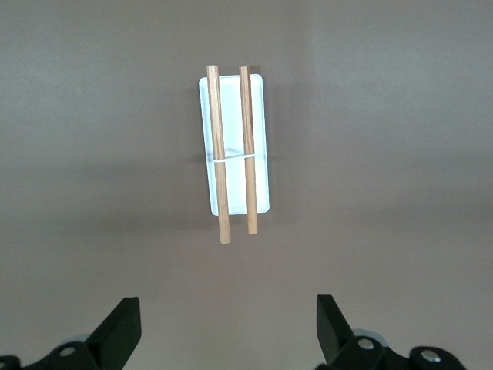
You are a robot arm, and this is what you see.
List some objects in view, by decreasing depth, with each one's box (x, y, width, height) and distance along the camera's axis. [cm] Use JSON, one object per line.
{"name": "wooden stick", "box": [240, 66, 18, 168], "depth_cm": 39.6}
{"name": "wooden stick", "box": [206, 66, 24, 178], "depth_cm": 37.1}

